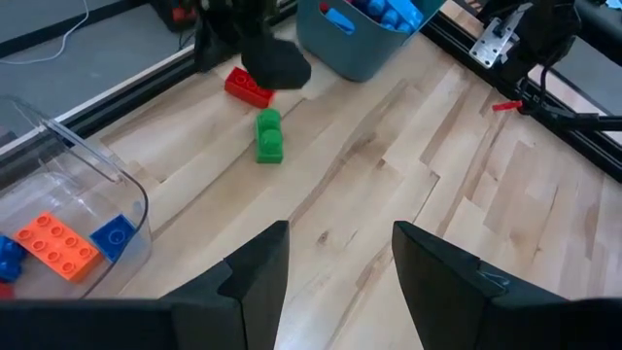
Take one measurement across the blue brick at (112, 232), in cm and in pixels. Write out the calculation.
Physical span ~ 2.8 cm
Edge pixels: (106, 224), (124, 247)
Apparent span = sqrt((124 - 106)**2 + (247 - 224)**2) = 29 px
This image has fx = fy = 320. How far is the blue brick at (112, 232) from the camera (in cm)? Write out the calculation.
Depth = focal length * physical span / apparent span = 320 * 2.8 / 29 = 30.9 cm
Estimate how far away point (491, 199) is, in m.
0.487
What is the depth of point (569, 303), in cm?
4.1
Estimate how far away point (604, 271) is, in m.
0.487
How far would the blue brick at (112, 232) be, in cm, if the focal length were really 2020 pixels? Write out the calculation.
Depth = focal length * physical span / apparent span = 2020 * 2.8 / 29 = 195.0 cm
